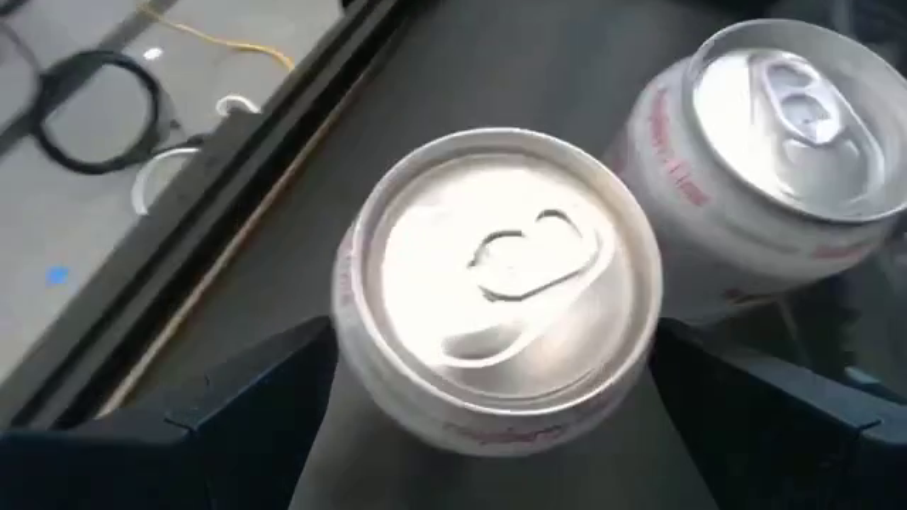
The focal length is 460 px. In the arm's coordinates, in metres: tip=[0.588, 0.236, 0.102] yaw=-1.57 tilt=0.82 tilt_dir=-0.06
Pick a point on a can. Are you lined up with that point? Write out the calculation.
Can: at (496, 296)
Going straight down, the gripper lands at: (499, 341)
Error right in the picture ~ -0.004 m
Error up in the picture ~ 0.001 m
Picture right, in the arm's axes = (cos(yaw), sin(yaw)) = (cos(-1.57), sin(-1.57)) = (0.001, -1.000)
Picture up, in the arm's axes = (-sin(yaw), cos(yaw)) = (1.000, 0.001)
Move = error right * picture right + error up * picture up = -0.004 * (0.001, -1.000) + 0.001 * (1.000, 0.001) = (0.001, 0.004) m
Target = tip + move = (0.588, 0.236) + (0.001, 0.004) = (0.589, 0.240) m
Distance to move = sqrt(0.001**2 + 0.004**2) = 0.004 m
Lined up (within 0.02 m)? 0.004 < 0.02, so yes
